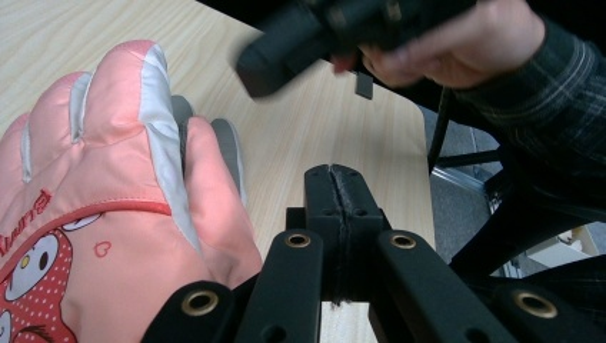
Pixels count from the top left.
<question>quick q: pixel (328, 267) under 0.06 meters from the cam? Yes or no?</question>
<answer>no</answer>
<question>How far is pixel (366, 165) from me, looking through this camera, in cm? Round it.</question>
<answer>Close to 30 centimeters.</answer>
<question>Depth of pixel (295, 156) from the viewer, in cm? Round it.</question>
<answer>I'd estimate 27 centimeters.</answer>
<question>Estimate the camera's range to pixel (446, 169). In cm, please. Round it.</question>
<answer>It's 133 centimeters away.</answer>
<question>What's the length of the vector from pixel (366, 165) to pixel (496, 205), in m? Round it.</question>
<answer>Straight line: 1.28 meters.</answer>
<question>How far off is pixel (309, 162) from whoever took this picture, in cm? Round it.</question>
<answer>27 centimeters or so.</answer>
